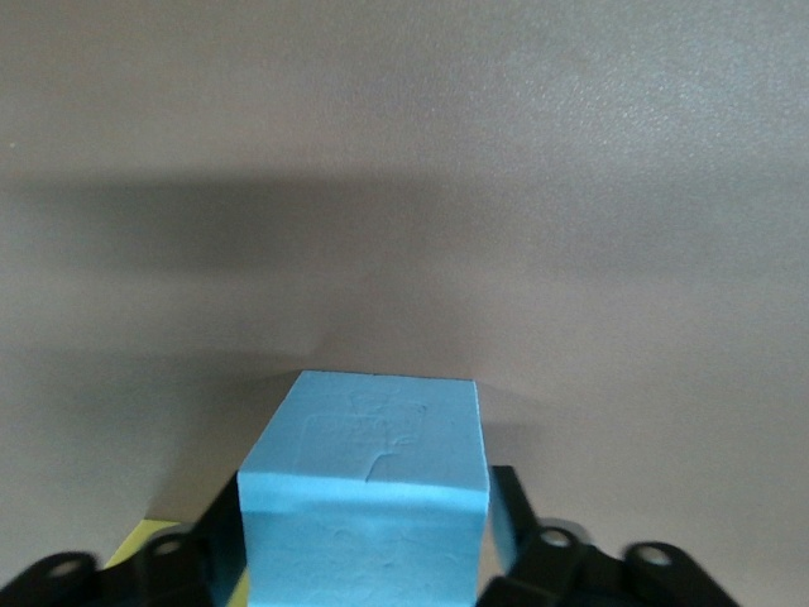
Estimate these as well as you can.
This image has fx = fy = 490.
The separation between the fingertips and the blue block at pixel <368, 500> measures 50 mm.
